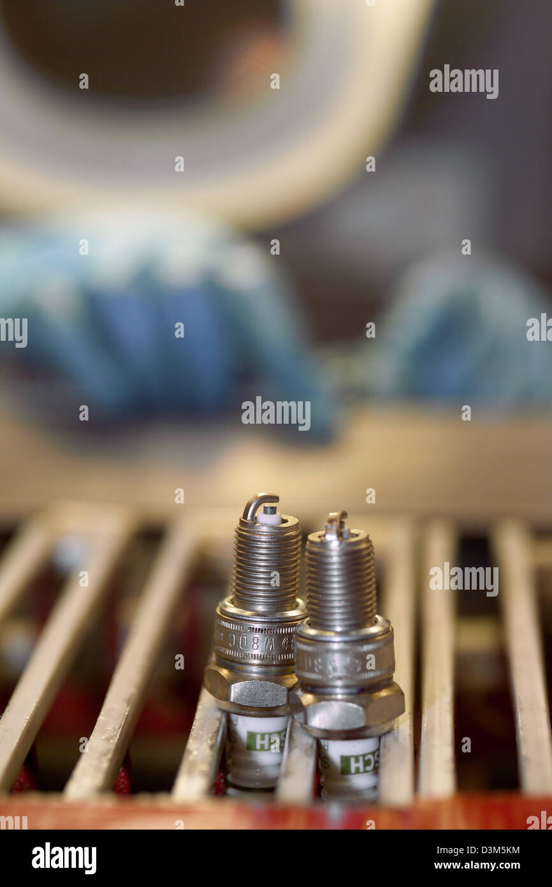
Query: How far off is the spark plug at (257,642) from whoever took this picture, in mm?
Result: 311mm
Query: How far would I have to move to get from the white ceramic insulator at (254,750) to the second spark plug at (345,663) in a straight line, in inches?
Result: 1.4in
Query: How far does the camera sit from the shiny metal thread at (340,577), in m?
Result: 0.295m
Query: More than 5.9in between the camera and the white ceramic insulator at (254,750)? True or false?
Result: True
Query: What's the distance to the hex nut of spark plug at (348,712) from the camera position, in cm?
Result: 29.9cm
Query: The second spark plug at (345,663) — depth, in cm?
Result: 29.6cm
